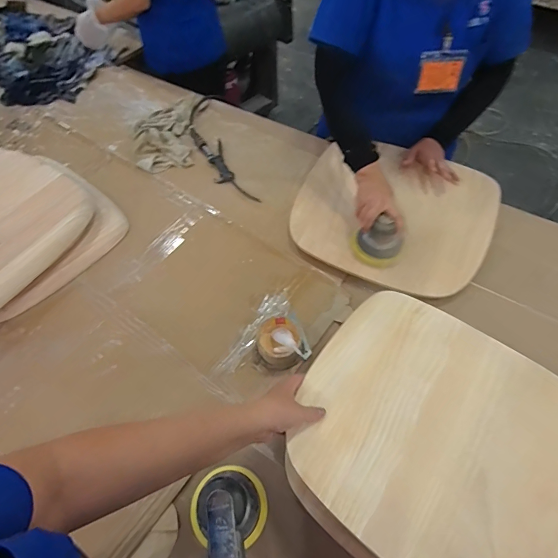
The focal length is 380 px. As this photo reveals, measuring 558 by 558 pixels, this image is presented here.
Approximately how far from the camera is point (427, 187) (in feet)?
3.023

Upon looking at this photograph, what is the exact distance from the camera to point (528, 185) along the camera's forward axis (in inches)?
74.34

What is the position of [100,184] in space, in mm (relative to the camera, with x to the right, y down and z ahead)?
(-486, -257, 1047)

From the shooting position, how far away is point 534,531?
48.3 cm

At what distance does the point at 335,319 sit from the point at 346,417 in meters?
0.244

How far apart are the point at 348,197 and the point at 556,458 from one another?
621 millimetres

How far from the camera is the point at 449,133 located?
3.195 feet

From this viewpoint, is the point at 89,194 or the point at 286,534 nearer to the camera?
the point at 286,534

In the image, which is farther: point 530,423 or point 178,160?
point 178,160

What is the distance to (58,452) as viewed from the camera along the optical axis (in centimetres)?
35.7

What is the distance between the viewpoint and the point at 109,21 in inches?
49.49

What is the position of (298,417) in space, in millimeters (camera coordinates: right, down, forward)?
(27, 189, 524)

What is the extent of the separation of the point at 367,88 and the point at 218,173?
41.7cm

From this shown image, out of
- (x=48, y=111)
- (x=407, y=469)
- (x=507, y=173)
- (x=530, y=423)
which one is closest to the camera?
(x=407, y=469)

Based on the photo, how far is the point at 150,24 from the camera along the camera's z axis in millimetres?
1286

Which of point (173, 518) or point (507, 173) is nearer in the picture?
point (173, 518)

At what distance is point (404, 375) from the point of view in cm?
62.5

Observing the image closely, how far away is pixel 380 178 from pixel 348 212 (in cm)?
13.0

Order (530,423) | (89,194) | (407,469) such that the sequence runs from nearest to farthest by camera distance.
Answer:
(407,469)
(530,423)
(89,194)

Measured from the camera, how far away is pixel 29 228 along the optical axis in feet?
2.745

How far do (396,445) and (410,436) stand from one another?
0.088 feet

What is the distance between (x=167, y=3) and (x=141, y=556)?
1480 millimetres

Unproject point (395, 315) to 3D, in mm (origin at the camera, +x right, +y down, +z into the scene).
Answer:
(213, 67, 701)
